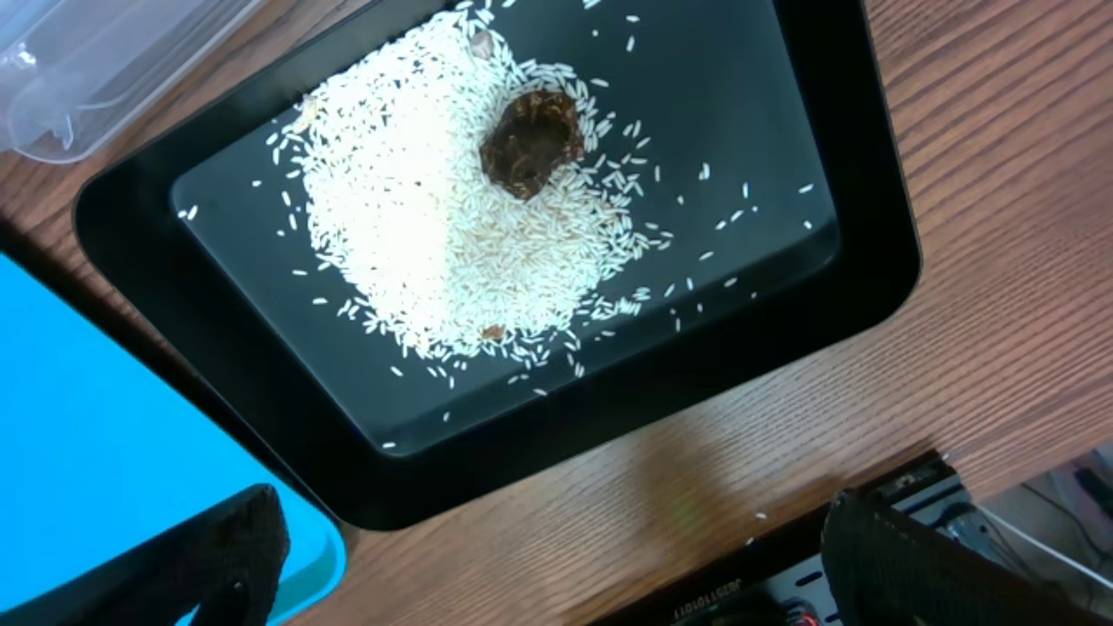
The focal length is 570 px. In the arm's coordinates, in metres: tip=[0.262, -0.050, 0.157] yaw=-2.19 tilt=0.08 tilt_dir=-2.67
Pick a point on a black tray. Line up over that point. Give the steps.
Black tray: at (828, 275)
Going straight down, the gripper lands at: (528, 226)
Gap right in the picture: about 0.135 m
Gap up in the picture: about -0.025 m
Picture right, in the arm's axes = (cos(yaw), sin(yaw)) = (cos(-2.19), sin(-2.19)) = (-0.580, -0.814)
Picture up, in the arm's axes = (-sin(yaw), cos(yaw)) = (0.814, -0.580)
Move = gap right * picture right + gap up * picture up = 0.135 * (-0.580, -0.814) + (-0.025) * (0.814, -0.580) = (-0.099, -0.095) m
Goal = tip + move = (0.262, -0.050) + (-0.099, -0.095) = (0.163, -0.145) m
Length of the move = sqrt((-0.099)^2 + (-0.095)^2) = 0.137 m
Lined up before the move (within 0.02 m)? 0.137 >= 0.02, so no
